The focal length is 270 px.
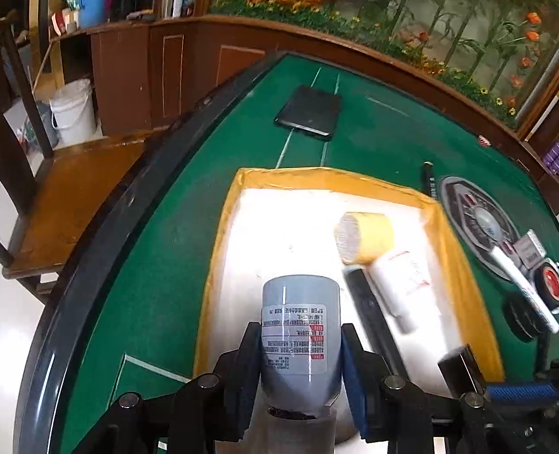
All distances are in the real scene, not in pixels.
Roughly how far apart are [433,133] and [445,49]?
98.4cm

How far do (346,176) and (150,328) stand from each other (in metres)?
0.180

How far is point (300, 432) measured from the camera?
0.077 m

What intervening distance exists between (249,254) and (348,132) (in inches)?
9.86

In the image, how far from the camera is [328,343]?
8.9 cm

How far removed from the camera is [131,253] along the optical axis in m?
0.177

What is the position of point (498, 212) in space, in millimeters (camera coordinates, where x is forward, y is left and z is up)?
(338, -357, 37)

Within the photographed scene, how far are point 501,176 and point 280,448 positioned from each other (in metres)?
0.658

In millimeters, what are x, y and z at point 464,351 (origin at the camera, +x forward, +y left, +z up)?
(110, -100, -65)

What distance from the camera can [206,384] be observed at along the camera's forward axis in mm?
72

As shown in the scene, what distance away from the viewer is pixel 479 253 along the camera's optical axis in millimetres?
260

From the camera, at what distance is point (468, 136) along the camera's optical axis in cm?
54.1

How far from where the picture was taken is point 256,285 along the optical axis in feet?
0.569

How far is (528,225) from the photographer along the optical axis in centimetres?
35.9

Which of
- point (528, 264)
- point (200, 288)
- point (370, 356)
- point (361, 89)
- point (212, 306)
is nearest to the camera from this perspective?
point (370, 356)

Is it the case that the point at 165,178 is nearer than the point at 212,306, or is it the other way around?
the point at 212,306

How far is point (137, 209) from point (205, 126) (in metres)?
0.133

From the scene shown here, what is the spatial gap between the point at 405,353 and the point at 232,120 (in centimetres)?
30.5

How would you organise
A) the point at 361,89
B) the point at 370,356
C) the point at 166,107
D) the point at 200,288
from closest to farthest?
the point at 370,356 → the point at 200,288 → the point at 361,89 → the point at 166,107

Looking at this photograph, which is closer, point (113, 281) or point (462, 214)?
point (113, 281)

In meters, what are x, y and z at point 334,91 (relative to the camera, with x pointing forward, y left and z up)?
(0.450, -0.096, 0.254)

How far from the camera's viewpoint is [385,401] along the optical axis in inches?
2.49

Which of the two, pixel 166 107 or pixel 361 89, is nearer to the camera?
pixel 361 89
